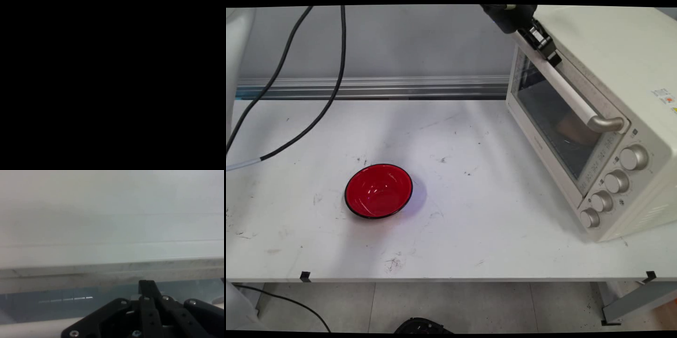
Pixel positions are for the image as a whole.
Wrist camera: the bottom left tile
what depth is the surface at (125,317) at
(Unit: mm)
roughly 129 mm
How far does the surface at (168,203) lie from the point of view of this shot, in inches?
roughly 9.5 in
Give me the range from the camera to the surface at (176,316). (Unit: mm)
roughly 110 mm
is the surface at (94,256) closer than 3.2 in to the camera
no
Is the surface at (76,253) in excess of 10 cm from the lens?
yes
